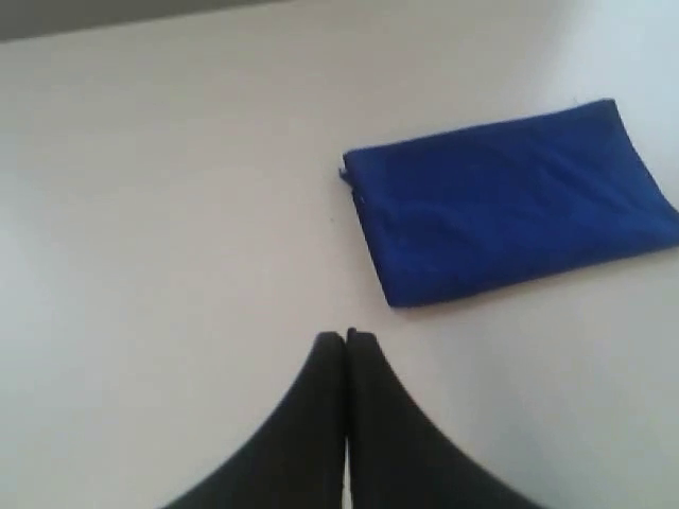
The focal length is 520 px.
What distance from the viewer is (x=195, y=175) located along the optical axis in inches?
20.80

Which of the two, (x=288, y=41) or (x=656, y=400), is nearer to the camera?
(x=656, y=400)

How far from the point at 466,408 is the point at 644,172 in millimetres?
310

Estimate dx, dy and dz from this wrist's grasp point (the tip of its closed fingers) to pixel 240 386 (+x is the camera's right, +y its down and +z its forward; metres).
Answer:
(-0.077, 0.089, 0.286)

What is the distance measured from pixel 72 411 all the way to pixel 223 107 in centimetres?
34.1

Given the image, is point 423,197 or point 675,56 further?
point 675,56

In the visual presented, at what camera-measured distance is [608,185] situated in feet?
1.678

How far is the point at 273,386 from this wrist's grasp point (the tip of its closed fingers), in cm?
30.4

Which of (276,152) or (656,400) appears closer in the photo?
(656,400)

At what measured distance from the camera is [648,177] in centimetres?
52.1

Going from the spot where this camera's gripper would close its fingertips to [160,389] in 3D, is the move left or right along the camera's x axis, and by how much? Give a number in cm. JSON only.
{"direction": "left", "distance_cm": 13.7}

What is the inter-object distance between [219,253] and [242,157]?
11.9 centimetres

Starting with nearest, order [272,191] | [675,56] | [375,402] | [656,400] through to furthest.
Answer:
1. [375,402]
2. [656,400]
3. [272,191]
4. [675,56]

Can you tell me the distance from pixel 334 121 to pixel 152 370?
315 mm

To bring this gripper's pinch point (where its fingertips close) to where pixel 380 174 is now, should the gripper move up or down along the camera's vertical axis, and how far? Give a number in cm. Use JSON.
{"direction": "up", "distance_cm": 8.7}

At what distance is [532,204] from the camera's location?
1.628 ft

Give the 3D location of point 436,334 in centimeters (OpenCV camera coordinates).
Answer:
(8.3, 8.7, 43.7)

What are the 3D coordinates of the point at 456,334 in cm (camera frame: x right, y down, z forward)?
(10.0, 8.7, 43.8)

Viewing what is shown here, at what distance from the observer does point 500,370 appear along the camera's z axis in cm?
42.1

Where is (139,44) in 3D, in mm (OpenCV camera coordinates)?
(-244, -230, 649)

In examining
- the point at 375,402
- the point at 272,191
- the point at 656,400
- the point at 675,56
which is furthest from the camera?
the point at 675,56

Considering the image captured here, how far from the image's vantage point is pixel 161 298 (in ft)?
1.466

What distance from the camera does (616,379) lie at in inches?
16.59

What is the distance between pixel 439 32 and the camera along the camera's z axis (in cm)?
66.5

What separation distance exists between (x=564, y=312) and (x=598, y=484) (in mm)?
137

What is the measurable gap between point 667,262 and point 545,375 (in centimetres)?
18.0

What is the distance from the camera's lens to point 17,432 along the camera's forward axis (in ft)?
1.249
